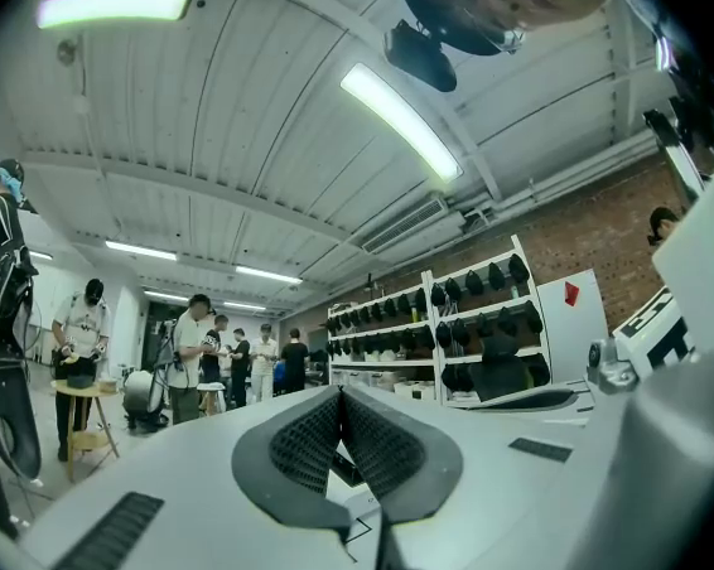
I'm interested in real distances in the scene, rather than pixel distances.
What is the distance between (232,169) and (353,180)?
1.372m

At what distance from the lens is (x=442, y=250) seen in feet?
9.615

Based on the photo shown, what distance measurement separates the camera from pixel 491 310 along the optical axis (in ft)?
5.477

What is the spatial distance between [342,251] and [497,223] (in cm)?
256.2

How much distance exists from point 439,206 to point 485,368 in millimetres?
1845

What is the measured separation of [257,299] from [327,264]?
2.403m

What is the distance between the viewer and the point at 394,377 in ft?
7.896

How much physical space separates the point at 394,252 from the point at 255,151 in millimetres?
2387

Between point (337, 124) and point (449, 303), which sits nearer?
point (337, 124)

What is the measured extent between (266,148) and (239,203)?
726 millimetres

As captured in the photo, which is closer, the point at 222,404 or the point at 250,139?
the point at 250,139

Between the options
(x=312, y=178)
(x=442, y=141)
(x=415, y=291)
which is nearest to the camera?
(x=442, y=141)

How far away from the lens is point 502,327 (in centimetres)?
150.9

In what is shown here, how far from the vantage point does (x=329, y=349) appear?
3370mm

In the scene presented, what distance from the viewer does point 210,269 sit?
3.260 metres

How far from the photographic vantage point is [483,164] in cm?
165.5

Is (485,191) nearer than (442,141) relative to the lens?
No

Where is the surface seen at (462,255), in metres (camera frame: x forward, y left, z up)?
(2.705, -1.579, 0.451)

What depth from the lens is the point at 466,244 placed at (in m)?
2.686

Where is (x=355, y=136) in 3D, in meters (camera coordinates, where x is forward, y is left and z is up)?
(1.577, -0.009, 1.413)

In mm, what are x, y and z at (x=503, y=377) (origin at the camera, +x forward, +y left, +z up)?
(1095, -1046, -631)

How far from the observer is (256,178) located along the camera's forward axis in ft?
6.059

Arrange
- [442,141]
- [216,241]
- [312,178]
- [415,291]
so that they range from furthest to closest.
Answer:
[216,241] > [415,291] > [312,178] > [442,141]
